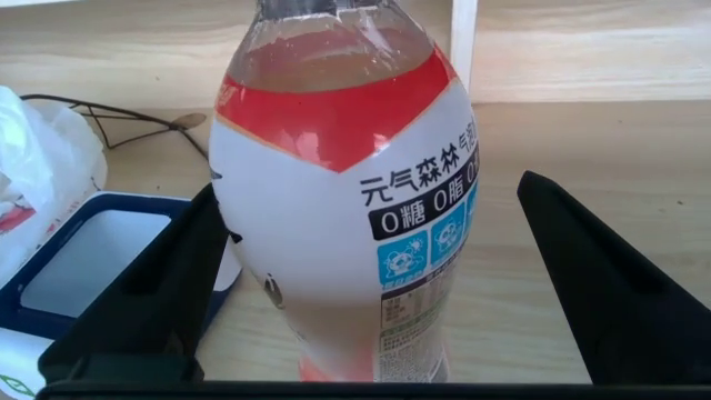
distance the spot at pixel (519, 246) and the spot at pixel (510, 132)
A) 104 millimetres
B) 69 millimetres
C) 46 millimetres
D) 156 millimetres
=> D) 156 millimetres
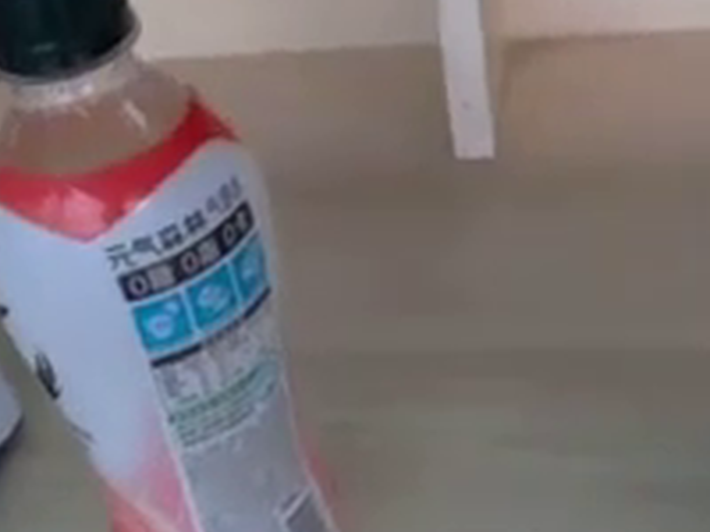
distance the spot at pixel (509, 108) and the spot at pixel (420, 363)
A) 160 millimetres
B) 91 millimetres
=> A) 160 millimetres
